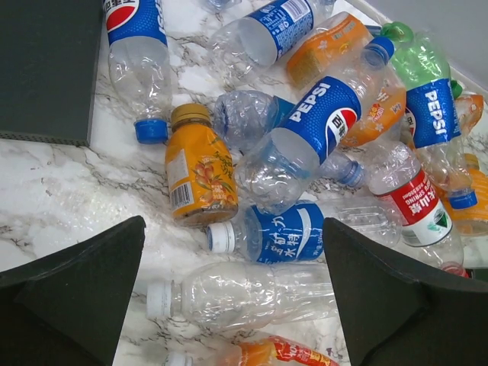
Sideways bump of the bottle seen at [139, 70] with the gripper: trailing edge is left or right, camera view?
Answer: Right
Would a gripper nudging the bottle seen at [139, 70] straight to the image's closest side edge push it right or left?
Answer: Left
